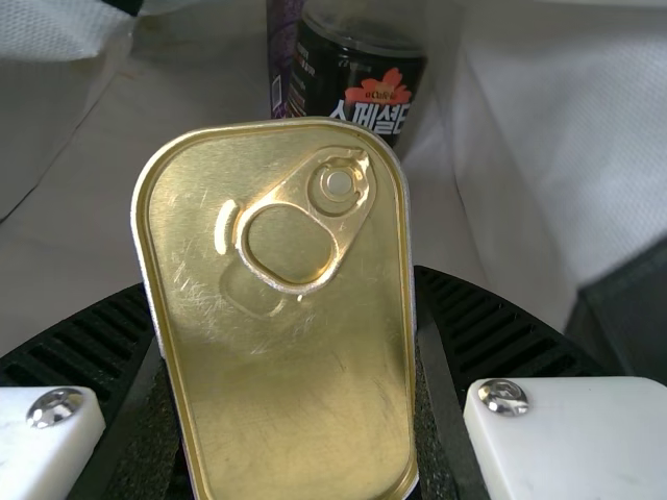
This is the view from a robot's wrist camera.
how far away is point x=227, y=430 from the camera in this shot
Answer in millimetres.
89 mm
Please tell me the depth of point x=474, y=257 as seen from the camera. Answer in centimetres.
28.6 cm
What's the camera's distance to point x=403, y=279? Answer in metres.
0.089 m
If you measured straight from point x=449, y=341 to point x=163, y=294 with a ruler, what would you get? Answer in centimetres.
5.9 cm
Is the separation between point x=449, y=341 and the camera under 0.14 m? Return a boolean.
true
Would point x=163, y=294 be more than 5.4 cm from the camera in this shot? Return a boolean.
true
